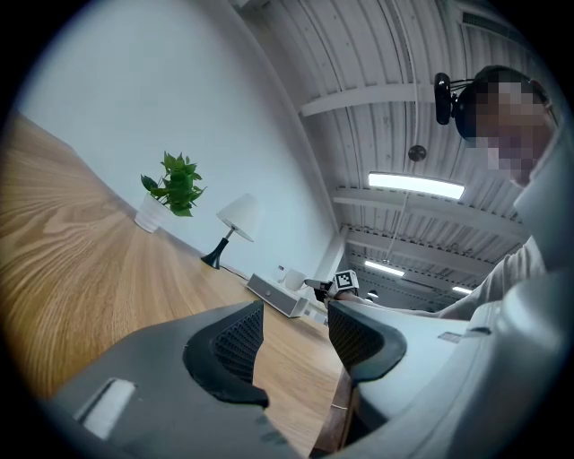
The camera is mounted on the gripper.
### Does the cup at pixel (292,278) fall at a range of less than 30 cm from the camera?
no

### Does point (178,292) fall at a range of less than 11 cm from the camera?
no

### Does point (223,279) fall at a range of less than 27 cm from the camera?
no

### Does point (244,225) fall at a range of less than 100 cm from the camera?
yes

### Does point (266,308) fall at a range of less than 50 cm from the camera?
yes

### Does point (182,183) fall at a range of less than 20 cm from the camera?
no

